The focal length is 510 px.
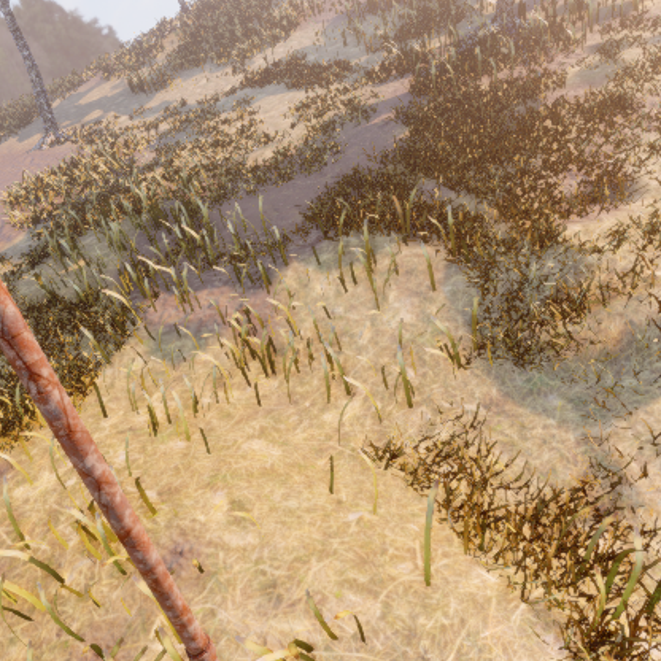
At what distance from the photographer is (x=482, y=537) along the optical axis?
5.70 meters

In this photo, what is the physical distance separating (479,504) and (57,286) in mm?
11594

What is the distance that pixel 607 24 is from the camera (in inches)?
711

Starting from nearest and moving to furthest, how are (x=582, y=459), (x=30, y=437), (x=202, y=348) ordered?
1. (x=582, y=459)
2. (x=30, y=437)
3. (x=202, y=348)

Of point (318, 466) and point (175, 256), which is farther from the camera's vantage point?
point (175, 256)

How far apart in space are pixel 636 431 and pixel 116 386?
8.77 metres

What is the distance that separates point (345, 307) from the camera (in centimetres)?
1043

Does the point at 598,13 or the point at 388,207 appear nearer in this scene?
the point at 388,207

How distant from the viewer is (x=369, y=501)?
266 inches

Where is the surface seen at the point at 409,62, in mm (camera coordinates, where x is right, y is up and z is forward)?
(2834, 9919, 20032)

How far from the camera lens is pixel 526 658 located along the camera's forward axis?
14.6 feet

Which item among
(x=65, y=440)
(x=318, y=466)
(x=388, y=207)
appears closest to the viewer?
(x=65, y=440)

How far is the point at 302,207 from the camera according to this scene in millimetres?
13575

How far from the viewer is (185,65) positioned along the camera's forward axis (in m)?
31.5

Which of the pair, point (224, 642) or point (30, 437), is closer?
point (224, 642)

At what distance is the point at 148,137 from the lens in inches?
890

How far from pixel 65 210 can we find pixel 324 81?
11918 mm

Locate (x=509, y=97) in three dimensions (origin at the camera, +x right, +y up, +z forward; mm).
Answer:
(4962, 6504, 15310)

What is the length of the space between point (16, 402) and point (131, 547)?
8.26 meters

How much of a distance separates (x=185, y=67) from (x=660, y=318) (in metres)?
33.1

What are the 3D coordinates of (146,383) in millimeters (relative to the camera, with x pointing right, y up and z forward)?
(-3682, -1078, 9823)

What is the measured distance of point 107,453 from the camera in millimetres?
7980

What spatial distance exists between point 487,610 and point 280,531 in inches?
94.9
